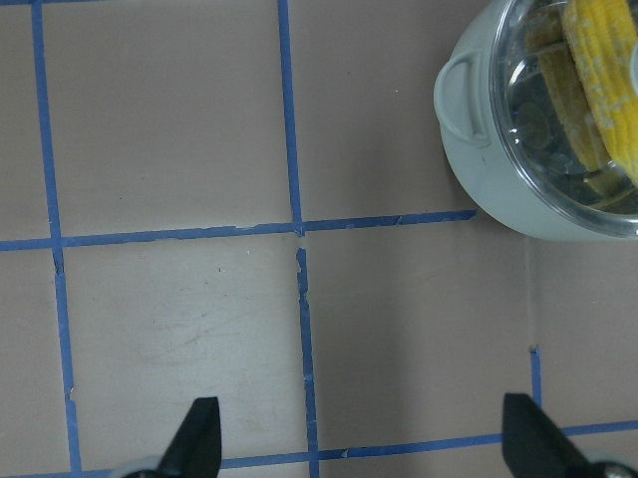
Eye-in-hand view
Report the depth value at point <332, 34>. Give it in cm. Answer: Roughly 45.7 centimeters from the viewpoint.
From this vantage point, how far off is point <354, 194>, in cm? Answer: That's 46.5 centimeters.
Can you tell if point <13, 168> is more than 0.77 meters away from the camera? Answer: no
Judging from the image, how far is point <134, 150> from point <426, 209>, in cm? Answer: Approximately 29.5 centimeters.
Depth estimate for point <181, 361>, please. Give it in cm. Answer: 46.3 centimeters from the camera.
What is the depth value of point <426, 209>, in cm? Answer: 47.0 centimeters, roughly.
